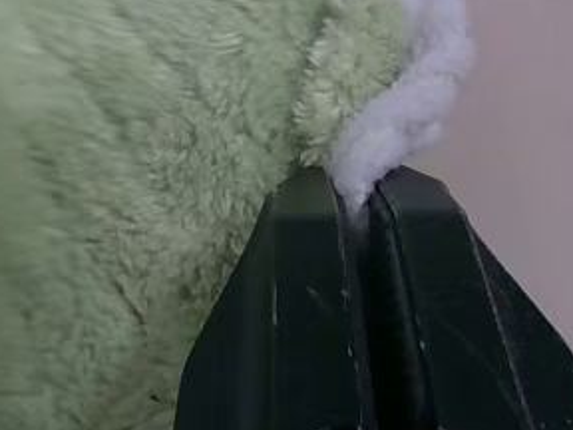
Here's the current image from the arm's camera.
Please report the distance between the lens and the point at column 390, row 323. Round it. 8 centimeters
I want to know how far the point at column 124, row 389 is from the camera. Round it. 9 centimeters
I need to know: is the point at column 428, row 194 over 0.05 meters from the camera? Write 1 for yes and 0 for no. 1
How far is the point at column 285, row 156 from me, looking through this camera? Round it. 10 centimeters
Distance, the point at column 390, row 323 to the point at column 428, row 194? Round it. 2 centimeters
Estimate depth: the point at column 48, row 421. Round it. 9 centimeters
